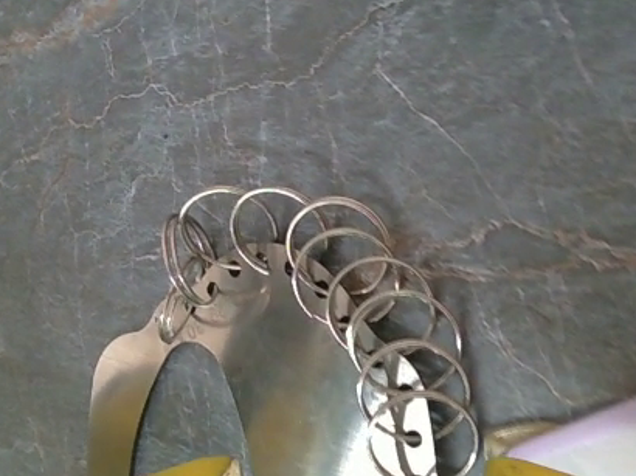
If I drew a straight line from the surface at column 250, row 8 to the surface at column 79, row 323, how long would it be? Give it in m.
0.110 m
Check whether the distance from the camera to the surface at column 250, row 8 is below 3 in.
No
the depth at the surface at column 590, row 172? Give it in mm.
106 mm
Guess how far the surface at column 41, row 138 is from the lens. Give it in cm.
19.8 cm
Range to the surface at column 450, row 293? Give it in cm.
12.2 cm
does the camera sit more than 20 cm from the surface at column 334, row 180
No
